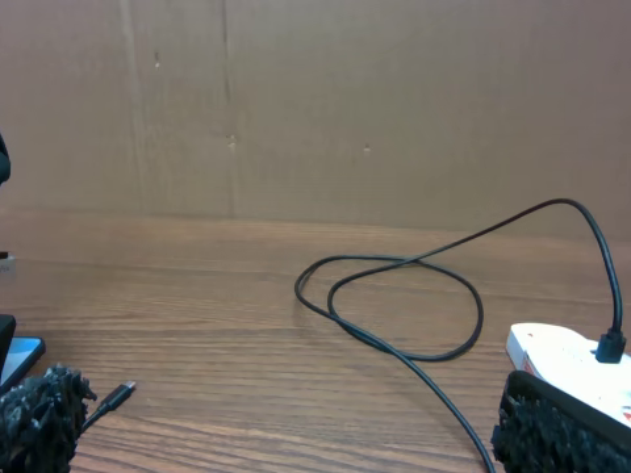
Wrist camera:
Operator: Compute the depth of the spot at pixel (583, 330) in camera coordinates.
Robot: 41.9 cm
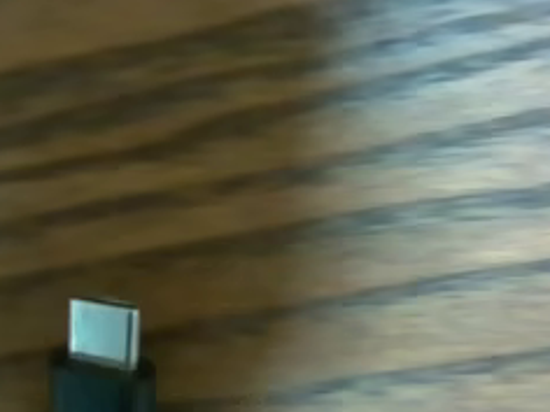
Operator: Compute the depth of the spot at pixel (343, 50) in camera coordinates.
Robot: 8.2 cm
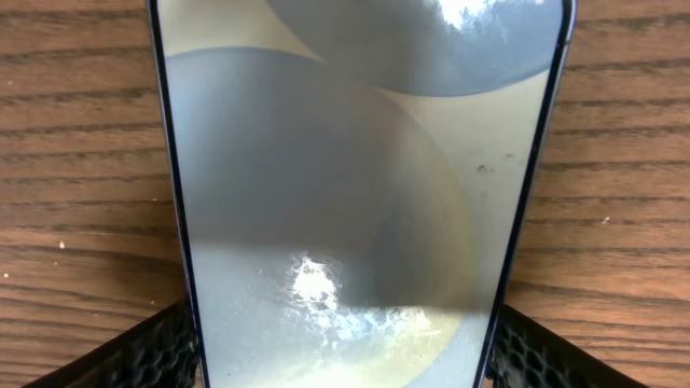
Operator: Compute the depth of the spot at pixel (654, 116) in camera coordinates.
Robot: 7.6 cm
